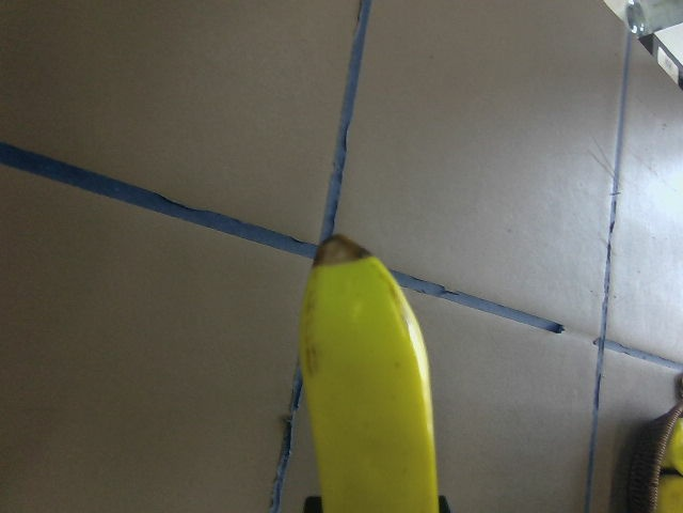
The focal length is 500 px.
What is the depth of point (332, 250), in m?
0.137
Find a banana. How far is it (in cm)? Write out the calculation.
Pixel: (361, 346)
Endpoints: (304, 381), (428, 370)
Span in the image = sqrt((428 - 304)^2 + (381 - 370)^2) = 124 px
Physical span: about 3.2 cm
Distance from the camera = focal length * physical span / span in the image = 500 * 3.2 / 124 = 12.9 cm
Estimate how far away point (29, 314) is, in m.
0.239
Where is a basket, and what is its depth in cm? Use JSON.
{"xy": [655, 433], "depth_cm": 58.1}
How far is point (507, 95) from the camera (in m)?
0.472
